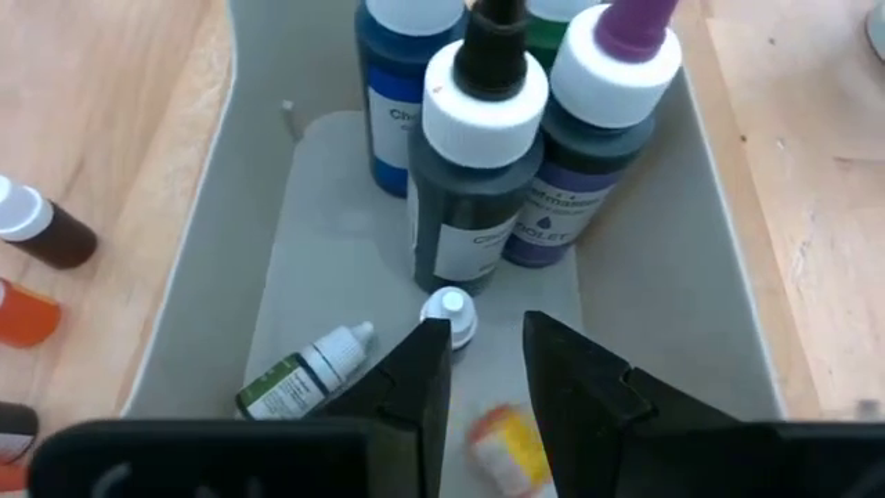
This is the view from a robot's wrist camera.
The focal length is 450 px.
how much distance between gripper fingers and the small orange bottle near [29, 310]
Report lengths in centimeters. Leave out the unit. -> 15.6
What's the distance from the claw tips to the small green bottle near [545, 26] in centimeters? Leave out the unit. -> 8.4
